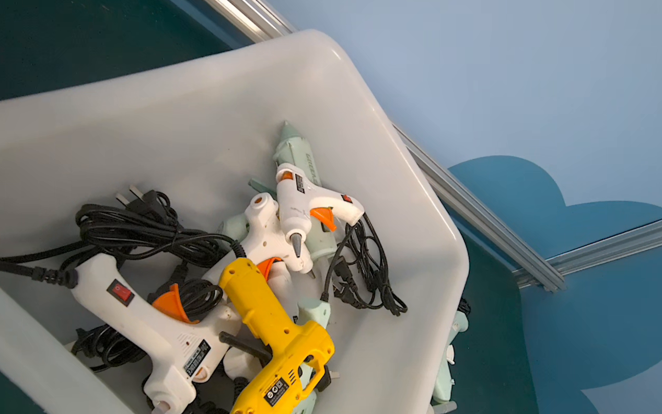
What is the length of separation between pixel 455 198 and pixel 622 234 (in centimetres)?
38.6

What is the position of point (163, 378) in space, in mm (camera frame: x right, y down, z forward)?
(-104, 101, 210)

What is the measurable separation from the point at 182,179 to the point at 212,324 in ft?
0.46

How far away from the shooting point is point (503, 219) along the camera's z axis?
716 mm

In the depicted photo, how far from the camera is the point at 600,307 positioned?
2.279 feet

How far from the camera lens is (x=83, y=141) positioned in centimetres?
20.0

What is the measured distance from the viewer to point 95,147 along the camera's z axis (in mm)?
211

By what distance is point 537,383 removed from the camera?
70.7 cm

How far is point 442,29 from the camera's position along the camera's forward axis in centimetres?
45.7

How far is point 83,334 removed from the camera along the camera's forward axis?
0.723ft

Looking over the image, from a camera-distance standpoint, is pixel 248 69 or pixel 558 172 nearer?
pixel 248 69

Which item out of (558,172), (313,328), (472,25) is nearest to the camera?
(313,328)

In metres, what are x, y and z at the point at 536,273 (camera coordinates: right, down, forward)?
(0.444, 0.137, 0.740)

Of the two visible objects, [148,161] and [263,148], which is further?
[263,148]

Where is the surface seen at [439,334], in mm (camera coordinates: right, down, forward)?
(102, 113, 317)

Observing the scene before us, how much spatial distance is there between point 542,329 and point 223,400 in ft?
2.46

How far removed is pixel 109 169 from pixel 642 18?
1.864ft

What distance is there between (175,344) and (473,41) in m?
0.46

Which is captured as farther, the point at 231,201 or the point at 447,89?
the point at 447,89

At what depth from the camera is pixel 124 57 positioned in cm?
36.2

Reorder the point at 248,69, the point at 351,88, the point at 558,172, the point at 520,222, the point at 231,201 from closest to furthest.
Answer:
the point at 248,69, the point at 231,201, the point at 351,88, the point at 558,172, the point at 520,222

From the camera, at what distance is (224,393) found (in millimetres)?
262

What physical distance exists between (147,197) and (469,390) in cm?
51.5
